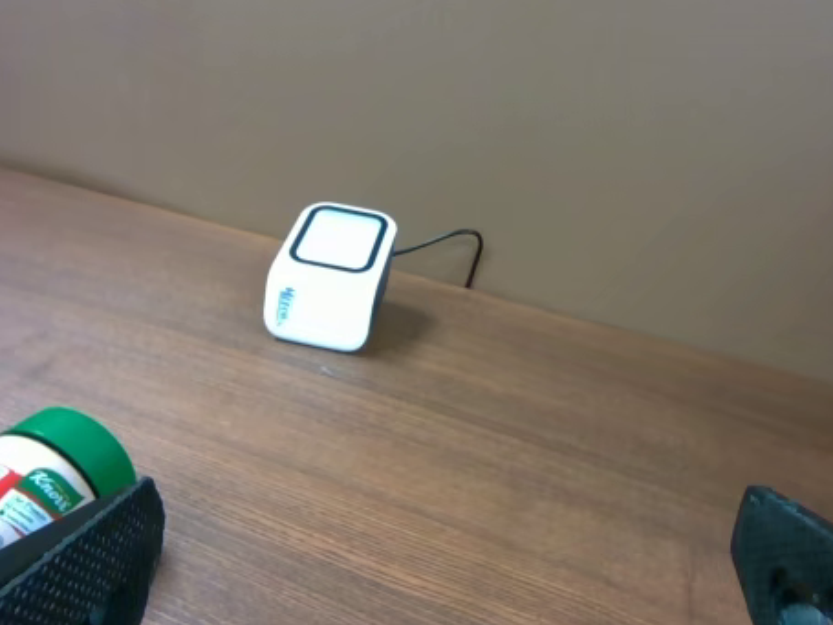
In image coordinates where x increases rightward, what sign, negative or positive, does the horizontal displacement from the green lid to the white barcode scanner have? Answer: positive
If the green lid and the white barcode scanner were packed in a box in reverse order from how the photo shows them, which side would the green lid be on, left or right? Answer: right
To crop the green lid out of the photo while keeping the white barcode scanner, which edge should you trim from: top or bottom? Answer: bottom
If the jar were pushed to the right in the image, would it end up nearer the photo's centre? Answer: yes
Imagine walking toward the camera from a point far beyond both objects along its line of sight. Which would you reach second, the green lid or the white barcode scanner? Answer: the green lid
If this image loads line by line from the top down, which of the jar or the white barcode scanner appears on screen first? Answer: the white barcode scanner
